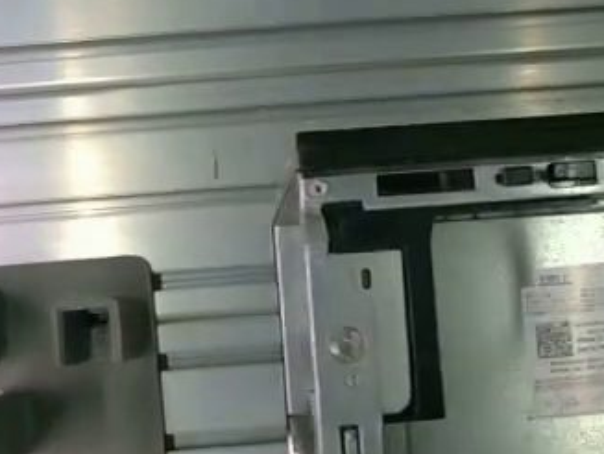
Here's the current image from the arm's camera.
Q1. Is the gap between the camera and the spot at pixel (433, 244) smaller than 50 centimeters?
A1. yep

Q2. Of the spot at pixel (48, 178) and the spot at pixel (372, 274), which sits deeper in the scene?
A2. the spot at pixel (48, 178)

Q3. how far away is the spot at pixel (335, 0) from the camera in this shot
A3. 37.7 centimeters

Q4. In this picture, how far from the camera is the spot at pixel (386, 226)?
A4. 20.0 centimeters

